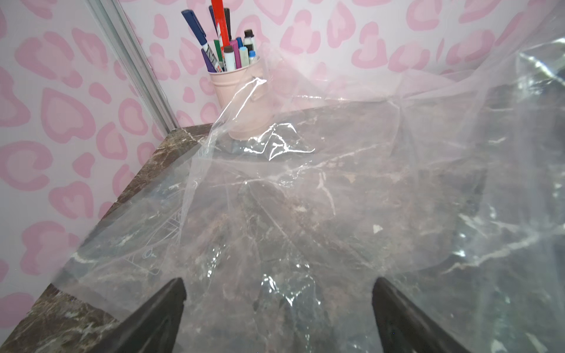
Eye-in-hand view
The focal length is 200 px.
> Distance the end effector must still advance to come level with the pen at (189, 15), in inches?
Estimated 10.5 in.
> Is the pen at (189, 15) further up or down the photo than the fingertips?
The pen at (189, 15) is further up in the photo.
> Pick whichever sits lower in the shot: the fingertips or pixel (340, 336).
Pixel (340, 336) is lower in the shot.
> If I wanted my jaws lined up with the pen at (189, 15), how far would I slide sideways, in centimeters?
It comes to 11.7 cm to the left.
